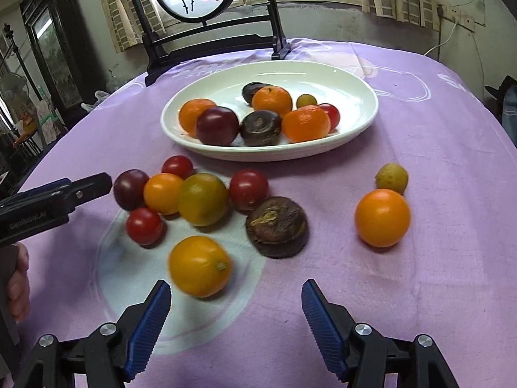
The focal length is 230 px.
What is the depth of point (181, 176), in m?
0.197
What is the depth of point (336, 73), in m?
0.253
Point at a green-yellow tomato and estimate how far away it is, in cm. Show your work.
Pixel: (203, 200)
Endpoints: (204, 172), (204, 227)
Apparent size = 227 − 172 = 55 px
Actual size ≈ 3.8 cm
Depth = focal length × actual size ÷ apparent size = 230 × 3.8 ÷ 55 = 15.9 cm
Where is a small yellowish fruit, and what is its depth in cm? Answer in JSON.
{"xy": [391, 178], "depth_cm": 14.3}
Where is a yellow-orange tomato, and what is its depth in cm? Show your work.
Pixel: (199, 266)
Endpoints: (176, 244), (221, 289)
Apparent size = √((221 − 176)² + (289 − 244)²) = 64 px
Actual size ≈ 3.8 cm
Depth = focal length × actual size ÷ apparent size = 230 × 3.8 ÷ 64 = 13.7 cm
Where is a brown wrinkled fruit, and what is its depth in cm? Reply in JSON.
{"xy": [277, 226], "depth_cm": 14.0}
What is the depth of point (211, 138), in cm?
19.8
